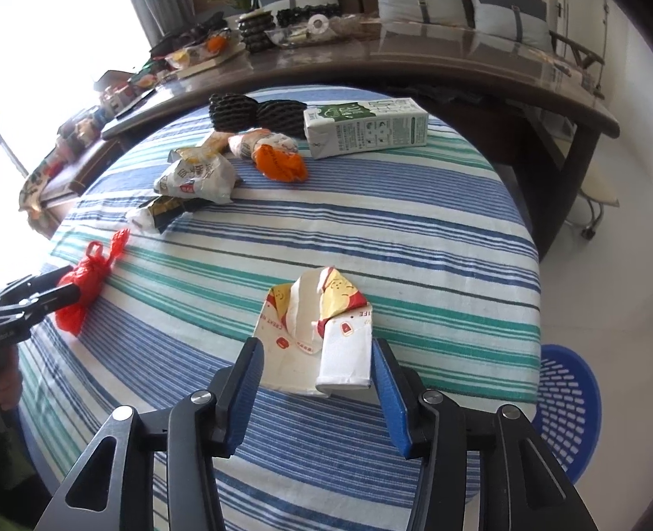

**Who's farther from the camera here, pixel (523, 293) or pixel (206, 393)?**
pixel (523, 293)

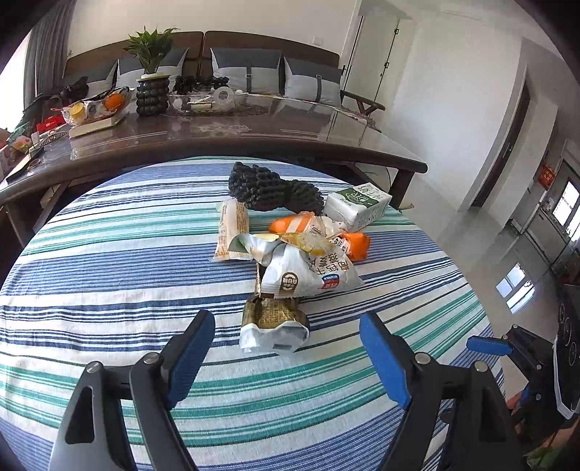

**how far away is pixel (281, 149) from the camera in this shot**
43.4 cm

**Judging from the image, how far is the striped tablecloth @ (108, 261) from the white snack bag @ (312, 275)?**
20.2 cm

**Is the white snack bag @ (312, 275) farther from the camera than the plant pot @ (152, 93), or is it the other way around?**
the plant pot

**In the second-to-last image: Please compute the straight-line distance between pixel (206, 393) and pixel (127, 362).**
14.9 cm

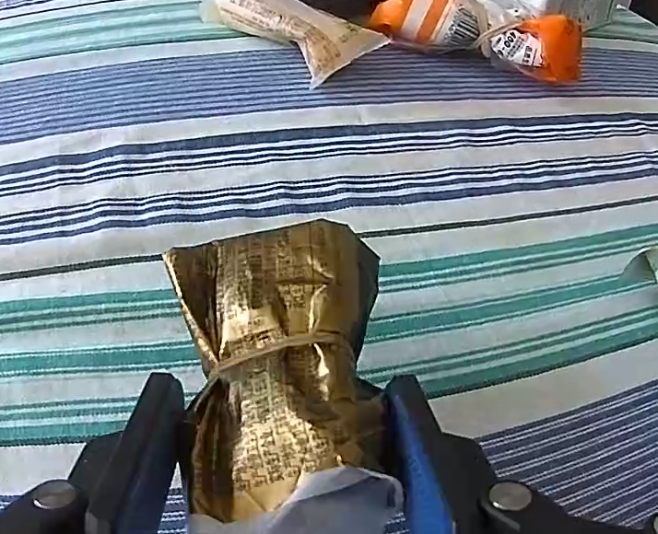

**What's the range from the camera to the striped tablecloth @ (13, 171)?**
19.4 cm

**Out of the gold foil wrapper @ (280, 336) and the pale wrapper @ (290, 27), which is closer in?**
the gold foil wrapper

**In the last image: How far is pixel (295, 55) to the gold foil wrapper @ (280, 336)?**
18.5 cm

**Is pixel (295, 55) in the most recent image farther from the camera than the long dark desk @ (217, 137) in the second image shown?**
nope

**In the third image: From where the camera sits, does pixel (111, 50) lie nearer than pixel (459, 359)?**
nope

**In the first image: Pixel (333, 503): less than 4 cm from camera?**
nope

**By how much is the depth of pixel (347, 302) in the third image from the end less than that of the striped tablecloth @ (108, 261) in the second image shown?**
4.1 cm

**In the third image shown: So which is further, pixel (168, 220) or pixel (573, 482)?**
pixel (168, 220)

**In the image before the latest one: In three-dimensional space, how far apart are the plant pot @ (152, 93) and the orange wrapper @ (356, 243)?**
65.6 cm

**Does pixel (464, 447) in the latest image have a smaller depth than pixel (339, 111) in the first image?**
yep

